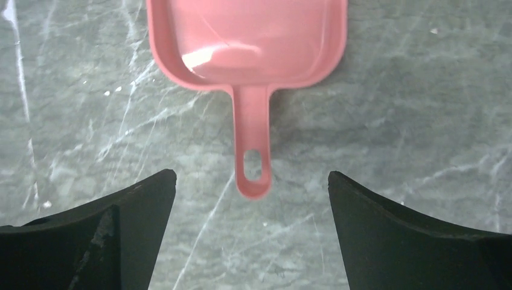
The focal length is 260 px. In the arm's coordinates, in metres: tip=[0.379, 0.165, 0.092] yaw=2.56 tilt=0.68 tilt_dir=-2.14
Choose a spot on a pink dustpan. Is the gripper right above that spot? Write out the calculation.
Pink dustpan: at (246, 48)
Where the gripper would land: (255, 147)
Gap right in the picture ≈ -0.007 m
Gap up in the picture ≈ 0.082 m
Picture right, in the arm's axes = (cos(yaw), sin(yaw)) = (cos(2.56), sin(2.56)) = (-0.836, 0.549)
Picture up, in the arm's axes = (-sin(yaw), cos(yaw)) = (-0.549, -0.836)
Move = gap right × picture right + gap up × picture up = -0.007 × (-0.836, 0.549) + 0.082 × (-0.549, -0.836) = (-0.039, -0.072) m
Goal = tip + move = (0.379, 0.165) + (-0.039, -0.072) = (0.340, 0.093) m
Length of the move = √((-0.039)² + (-0.072)²) = 0.082 m
Lined up (within 0.02 m)? 0.082 ≥ 0.02, so no
